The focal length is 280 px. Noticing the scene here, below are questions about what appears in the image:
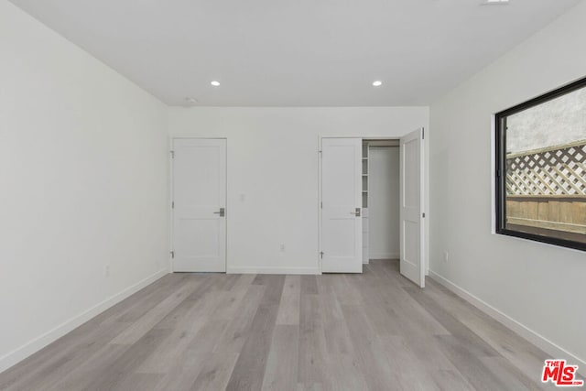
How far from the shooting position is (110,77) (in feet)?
10.1

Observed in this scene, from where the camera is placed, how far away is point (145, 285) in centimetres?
374

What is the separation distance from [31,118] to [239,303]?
8.26ft

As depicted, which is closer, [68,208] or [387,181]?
[68,208]

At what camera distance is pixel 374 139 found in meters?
4.53

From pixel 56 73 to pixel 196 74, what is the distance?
49.7 inches

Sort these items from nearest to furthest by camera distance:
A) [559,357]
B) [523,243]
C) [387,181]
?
1. [559,357]
2. [523,243]
3. [387,181]

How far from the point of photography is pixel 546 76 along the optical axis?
2246 mm

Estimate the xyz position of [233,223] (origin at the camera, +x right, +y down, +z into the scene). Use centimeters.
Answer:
(-93, 44, 437)

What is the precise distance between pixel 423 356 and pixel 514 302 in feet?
3.80

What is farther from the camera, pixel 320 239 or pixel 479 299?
pixel 320 239

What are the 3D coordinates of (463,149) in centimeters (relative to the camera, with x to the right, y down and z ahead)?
(206, -55, 337)

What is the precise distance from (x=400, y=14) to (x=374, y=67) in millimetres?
879

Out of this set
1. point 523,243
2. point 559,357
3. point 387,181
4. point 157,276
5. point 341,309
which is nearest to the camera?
point 559,357

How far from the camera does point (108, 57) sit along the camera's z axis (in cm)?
282

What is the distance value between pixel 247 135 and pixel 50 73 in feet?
7.94

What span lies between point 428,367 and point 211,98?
12.8 feet

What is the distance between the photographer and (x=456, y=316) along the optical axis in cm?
282

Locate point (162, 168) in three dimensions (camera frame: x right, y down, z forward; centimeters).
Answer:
(-198, -42, 424)

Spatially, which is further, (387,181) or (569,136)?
(387,181)

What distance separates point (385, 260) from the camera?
17.1 feet

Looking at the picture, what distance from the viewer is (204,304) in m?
3.13

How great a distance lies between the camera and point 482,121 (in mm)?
3041
